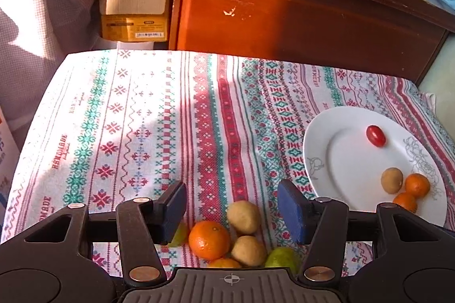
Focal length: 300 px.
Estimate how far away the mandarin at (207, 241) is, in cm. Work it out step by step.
Actual size ≈ 3.4 cm
Edge pixels: (187, 241), (232, 241)
Size in the image = 232 − 187 = 45 px
Depth = focal length × actual size ÷ size in the image = 300 × 3.4 ÷ 45 = 22.7 cm
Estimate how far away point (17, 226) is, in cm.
18.7
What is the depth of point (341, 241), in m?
0.07
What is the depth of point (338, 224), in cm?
8.3
